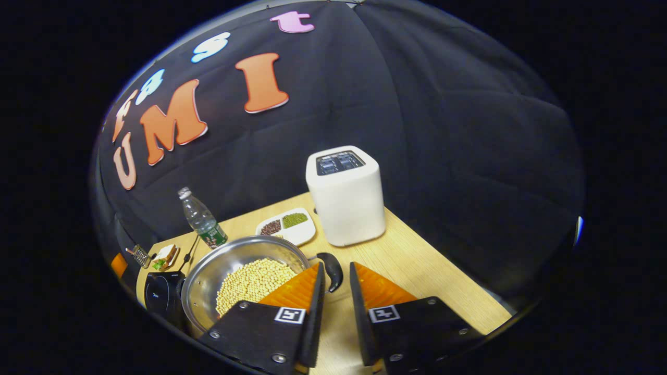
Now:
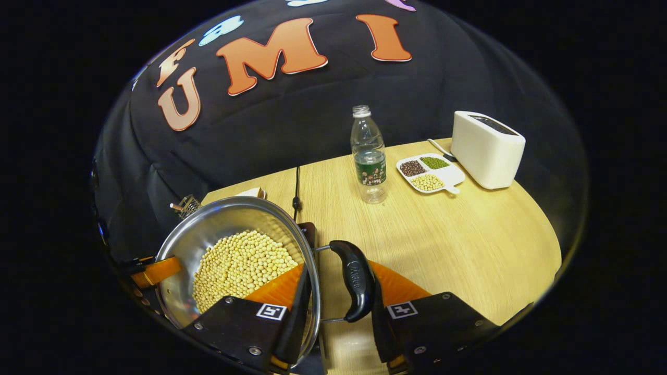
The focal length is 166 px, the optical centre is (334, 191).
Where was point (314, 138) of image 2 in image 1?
[212, 200]
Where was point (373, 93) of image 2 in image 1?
[252, 150]
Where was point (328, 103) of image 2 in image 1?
[214, 168]
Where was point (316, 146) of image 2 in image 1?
[215, 207]
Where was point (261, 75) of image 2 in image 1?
[165, 147]
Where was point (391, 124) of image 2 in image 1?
[276, 177]
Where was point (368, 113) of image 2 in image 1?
[187, 193]
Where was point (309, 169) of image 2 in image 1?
hidden
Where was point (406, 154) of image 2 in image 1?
[279, 210]
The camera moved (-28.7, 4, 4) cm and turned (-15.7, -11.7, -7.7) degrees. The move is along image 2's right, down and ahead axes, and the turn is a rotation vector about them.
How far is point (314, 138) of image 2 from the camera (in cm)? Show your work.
Same point in image 1: (212, 200)
Lens distortion: too large to triangulate
Depth by eye ≈ 55.6 cm
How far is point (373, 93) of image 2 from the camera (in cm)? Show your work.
Same point in image 1: (252, 150)
Lens distortion: too large to triangulate
Depth by eye ≈ 46.2 cm
